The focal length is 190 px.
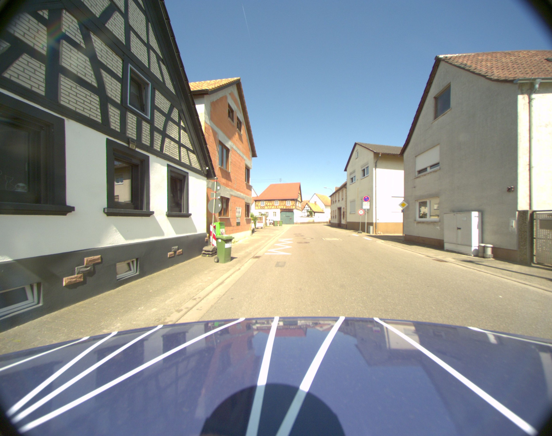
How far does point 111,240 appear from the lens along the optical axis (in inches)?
161

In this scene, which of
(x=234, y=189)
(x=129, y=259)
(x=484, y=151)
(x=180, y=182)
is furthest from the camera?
(x=234, y=189)

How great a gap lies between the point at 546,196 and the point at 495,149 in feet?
6.80

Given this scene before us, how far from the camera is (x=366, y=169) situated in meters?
20.5

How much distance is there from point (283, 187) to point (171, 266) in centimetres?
4770

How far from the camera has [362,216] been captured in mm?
21248

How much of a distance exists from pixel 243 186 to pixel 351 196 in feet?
52.1

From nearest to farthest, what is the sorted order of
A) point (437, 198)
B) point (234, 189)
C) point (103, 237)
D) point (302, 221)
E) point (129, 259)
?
1. point (103, 237)
2. point (129, 259)
3. point (437, 198)
4. point (234, 189)
5. point (302, 221)

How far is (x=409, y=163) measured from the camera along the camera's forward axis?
1249 cm

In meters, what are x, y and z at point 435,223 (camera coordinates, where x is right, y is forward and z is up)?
(8.40, 10.28, -0.18)

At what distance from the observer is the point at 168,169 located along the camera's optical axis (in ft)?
19.0

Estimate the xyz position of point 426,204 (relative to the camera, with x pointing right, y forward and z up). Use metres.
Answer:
(8.86, 11.54, 0.92)

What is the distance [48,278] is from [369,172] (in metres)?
21.6

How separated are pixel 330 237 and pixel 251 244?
7331 millimetres

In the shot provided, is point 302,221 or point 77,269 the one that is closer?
point 77,269

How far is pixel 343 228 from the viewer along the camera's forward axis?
27642 millimetres

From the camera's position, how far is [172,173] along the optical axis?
597cm

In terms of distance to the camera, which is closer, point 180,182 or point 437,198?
point 180,182

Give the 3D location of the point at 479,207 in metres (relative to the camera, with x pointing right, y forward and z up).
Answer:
(7.97, 7.63, 0.50)

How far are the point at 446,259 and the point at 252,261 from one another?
788cm

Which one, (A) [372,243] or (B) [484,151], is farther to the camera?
(A) [372,243]

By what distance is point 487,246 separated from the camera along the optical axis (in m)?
7.31

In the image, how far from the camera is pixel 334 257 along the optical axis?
821cm
